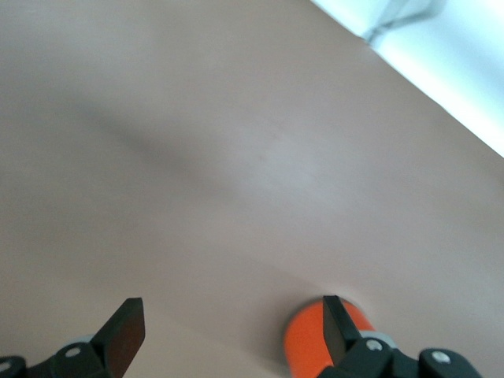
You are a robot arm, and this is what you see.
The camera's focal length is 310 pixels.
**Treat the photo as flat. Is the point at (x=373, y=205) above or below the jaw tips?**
Above.

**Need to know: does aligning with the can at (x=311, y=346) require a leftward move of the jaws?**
No.

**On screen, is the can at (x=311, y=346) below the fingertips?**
Yes.

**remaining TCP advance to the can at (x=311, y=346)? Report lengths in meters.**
0.326 m.

